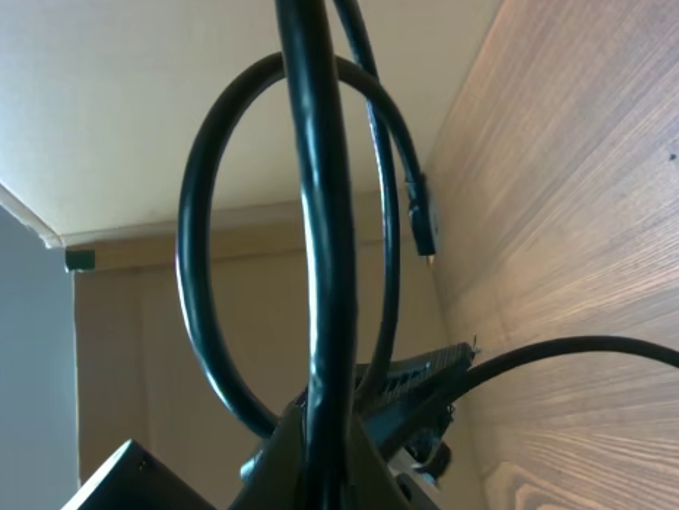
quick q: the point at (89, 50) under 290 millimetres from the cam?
No

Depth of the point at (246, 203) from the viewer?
98.4 centimetres

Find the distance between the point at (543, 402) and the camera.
61.2 centimetres

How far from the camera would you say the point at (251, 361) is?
93.7 centimetres

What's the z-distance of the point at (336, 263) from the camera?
6.9 centimetres

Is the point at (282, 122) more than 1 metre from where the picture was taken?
No

